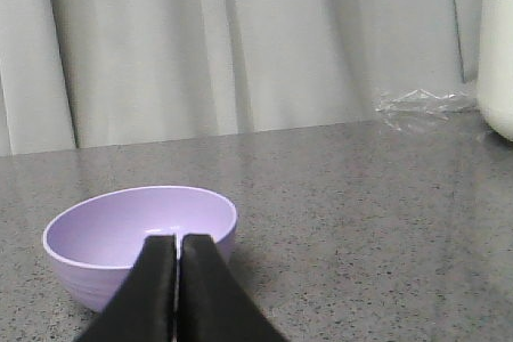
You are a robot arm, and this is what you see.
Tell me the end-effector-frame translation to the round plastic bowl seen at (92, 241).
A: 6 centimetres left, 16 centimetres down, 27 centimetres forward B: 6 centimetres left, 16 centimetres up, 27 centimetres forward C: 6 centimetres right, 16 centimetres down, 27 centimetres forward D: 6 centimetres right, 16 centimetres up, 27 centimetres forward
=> A: 6 centimetres left, 16 centimetres down, 27 centimetres forward
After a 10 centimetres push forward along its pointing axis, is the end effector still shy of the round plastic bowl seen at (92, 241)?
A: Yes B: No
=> A: Yes
